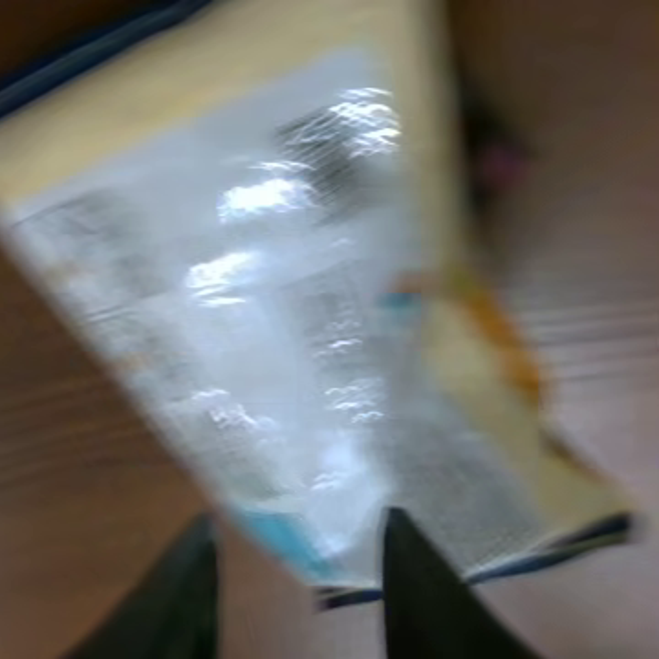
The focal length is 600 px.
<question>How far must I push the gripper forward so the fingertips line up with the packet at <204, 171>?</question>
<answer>approximately 0.078 m</answer>
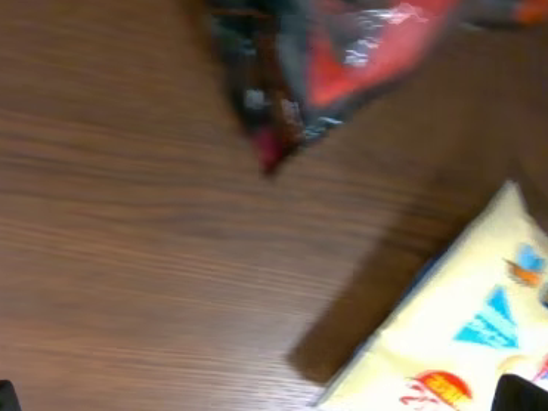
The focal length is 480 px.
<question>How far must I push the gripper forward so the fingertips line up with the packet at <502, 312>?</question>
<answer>approximately 0.107 m</answer>
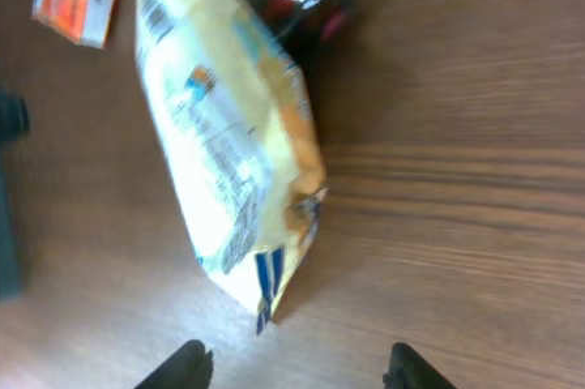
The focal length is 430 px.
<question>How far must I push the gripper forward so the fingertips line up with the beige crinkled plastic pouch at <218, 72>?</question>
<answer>approximately 0.139 m</answer>
